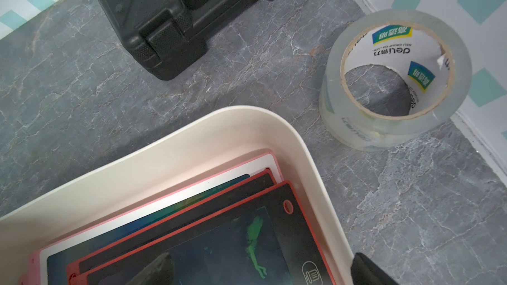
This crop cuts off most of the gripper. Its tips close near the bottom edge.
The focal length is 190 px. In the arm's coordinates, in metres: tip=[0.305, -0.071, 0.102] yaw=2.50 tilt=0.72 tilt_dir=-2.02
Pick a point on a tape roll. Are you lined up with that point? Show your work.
Tape roll: pixel (406, 41)
Where the gripper would land if lowered vertically: (276, 248)
Offset right in the picture ≈ 0.117 m
Offset up in the picture ≈ 0.163 m
Picture right, in the arm's axes = (cos(yaw), sin(yaw)) = (cos(2.50), sin(2.50)) = (-0.801, 0.598)
Picture up, in the arm's axes = (-sin(yaw), cos(yaw)) = (-0.598, -0.801)
Move = offset right * picture right + offset up * picture up = 0.117 * (-0.801, 0.598) + 0.163 * (-0.598, -0.801) = (-0.191, -0.061) m
Target = tip + move = (0.305, -0.071) + (-0.191, -0.061) = (0.114, -0.132) m
Distance to move = sqrt((-0.191)^2 + (-0.061)^2) = 0.201 m
Lined up (within 0.02 m)? 0.201 >= 0.02, so no
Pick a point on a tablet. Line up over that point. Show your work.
Tablet: pixel (261, 181)
Where the gripper would land if lowered vertically: (276, 248)
Offset right in the picture ≈ -0.013 m
Offset up in the picture ≈ 0.051 m
Picture right, in the arm's axes = (cos(yaw), sin(yaw)) = (cos(2.50), sin(2.50)) = (-0.801, 0.598)
Picture up, in the arm's axes = (-sin(yaw), cos(yaw)) = (-0.598, -0.801)
Move = offset right * picture right + offset up * picture up = -0.013 * (-0.801, 0.598) + 0.051 * (-0.598, -0.801) = (-0.020, -0.049) m
Target = tip + move = (0.305, -0.071) + (-0.020, -0.049) = (0.285, -0.120) m
Distance to move = sqrt((-0.020)^2 + (-0.049)^2) = 0.053 m
Already lined up (within 0.02 m)? 0.053 >= 0.02, so no
